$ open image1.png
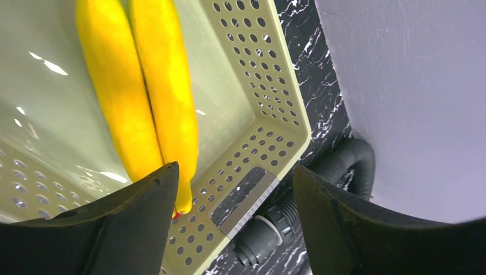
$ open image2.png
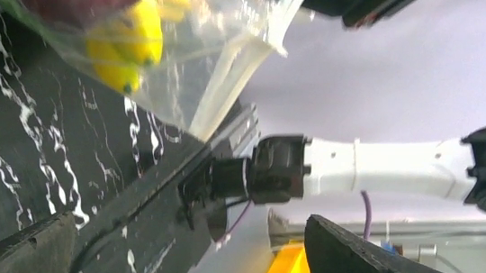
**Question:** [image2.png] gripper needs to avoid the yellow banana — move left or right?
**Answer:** right

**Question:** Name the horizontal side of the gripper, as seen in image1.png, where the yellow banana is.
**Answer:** left

